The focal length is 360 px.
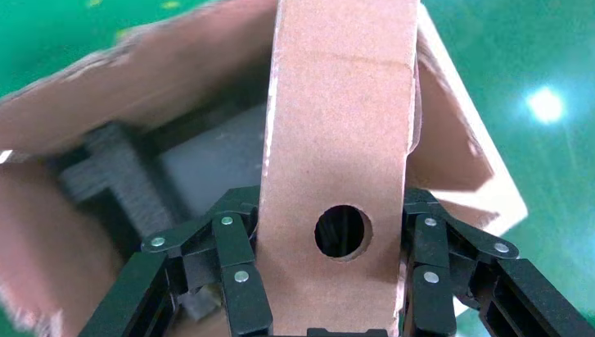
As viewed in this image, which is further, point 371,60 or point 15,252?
point 15,252

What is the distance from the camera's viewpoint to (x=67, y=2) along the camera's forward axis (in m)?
0.47

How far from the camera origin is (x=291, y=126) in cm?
12.0

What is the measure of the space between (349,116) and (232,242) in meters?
0.06

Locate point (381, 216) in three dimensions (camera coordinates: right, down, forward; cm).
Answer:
(2.9, 1.6, 12.1)

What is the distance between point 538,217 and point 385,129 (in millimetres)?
612

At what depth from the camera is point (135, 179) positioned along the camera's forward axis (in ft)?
1.35

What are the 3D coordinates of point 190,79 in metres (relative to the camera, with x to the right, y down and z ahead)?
(-0.120, -0.100, 0.403)

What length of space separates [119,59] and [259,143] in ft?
0.82

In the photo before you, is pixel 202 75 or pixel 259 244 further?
pixel 202 75

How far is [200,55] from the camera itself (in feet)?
1.17

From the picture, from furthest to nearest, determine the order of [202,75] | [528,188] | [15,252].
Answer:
[528,188], [202,75], [15,252]

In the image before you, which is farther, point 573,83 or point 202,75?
point 573,83

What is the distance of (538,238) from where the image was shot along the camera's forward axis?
59.2cm

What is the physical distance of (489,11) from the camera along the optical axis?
1.831 feet

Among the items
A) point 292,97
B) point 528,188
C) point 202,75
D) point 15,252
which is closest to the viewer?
point 292,97

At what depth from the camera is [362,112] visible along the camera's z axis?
120 millimetres

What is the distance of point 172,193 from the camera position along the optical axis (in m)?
0.49

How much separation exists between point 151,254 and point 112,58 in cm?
24.0

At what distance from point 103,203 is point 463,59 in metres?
0.56

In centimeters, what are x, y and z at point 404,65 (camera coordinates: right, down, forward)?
(3.6, -3.5, 12.0)

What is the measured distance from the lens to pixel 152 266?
0.318ft

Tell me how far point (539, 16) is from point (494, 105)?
16.8cm
